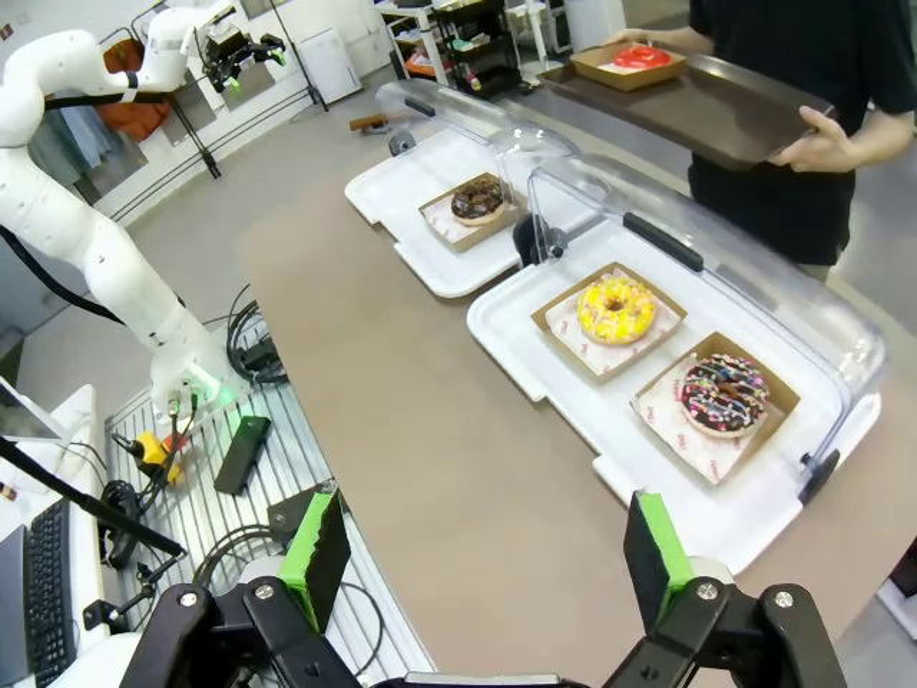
Prompt: If the chocolate donut at column 724, row 390 marks the destination, how far should the yellow donut at column 616, row 308 travel left/right, up/down and forward/back as the camera sees it?
Response: Right: 0.082 m, then down: 0.092 m, then back: 0.119 m.

Prompt: Based on the photo, is the yellow donut at column 616, row 308 too wide to grip with fingers that open to 0.2 m? True or false?
Response: False.

Prompt: Should the cardboard box at column 588, row 63 go down or up in the frame in order to reach the chocolate donut at column 724, row 390?
Response: Down.

